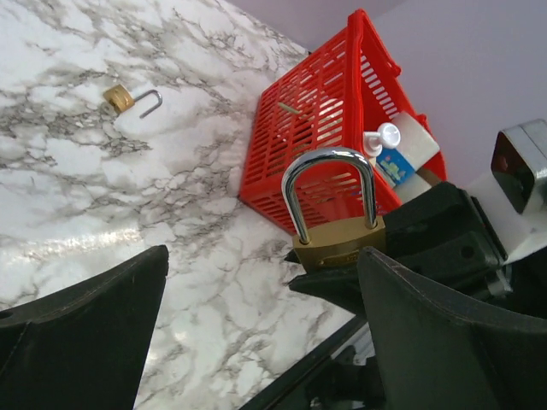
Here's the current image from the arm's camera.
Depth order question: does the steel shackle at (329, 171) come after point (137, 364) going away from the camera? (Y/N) Y.
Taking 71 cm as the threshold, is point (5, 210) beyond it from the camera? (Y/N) N.
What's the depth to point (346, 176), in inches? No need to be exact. 17 in.
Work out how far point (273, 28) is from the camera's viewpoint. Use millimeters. 799 mm.
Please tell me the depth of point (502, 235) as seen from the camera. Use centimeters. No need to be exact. 21 cm.
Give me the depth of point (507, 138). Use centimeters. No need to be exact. 19 cm.
